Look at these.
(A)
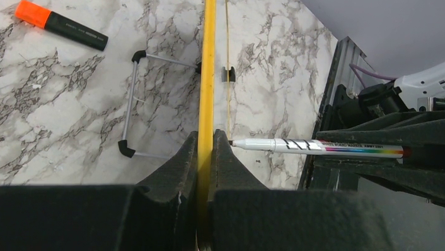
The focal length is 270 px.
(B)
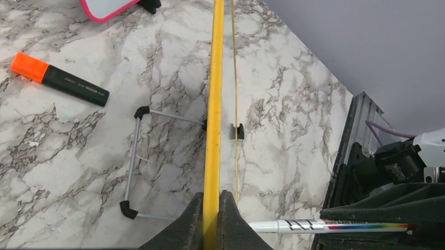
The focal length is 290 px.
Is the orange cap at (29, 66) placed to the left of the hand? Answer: Yes
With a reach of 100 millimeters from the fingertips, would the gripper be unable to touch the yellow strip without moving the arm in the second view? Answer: No
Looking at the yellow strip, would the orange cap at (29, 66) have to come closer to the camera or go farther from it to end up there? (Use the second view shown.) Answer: closer
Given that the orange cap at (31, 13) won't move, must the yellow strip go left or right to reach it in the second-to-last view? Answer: left
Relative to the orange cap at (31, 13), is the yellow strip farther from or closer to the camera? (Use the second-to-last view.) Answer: closer
